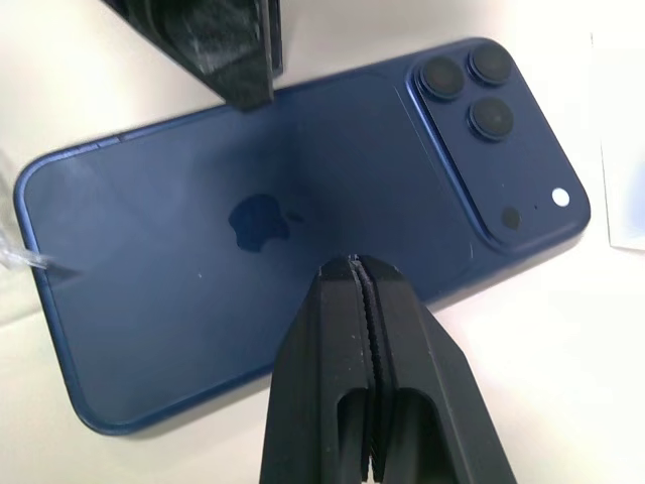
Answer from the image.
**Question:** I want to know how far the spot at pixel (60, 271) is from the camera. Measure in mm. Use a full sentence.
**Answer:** In camera coordinates, the spot at pixel (60, 271) has a depth of 106 mm.

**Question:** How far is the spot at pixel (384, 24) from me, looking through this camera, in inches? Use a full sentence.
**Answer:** The distance between the lens and the spot at pixel (384, 24) is 5.6 in.

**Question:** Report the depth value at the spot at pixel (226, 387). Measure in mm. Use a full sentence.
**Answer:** From the lens, the spot at pixel (226, 387) is about 104 mm away.

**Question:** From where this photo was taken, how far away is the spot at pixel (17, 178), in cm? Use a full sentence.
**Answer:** The spot at pixel (17, 178) lies at roughly 11.1 cm from the camera.

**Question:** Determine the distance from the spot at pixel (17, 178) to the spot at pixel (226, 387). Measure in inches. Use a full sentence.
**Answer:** The estimated distance from the spot at pixel (226, 387) to the spot at pixel (17, 178) is 3.3 in.

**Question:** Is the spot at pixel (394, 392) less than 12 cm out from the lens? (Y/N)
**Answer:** Y

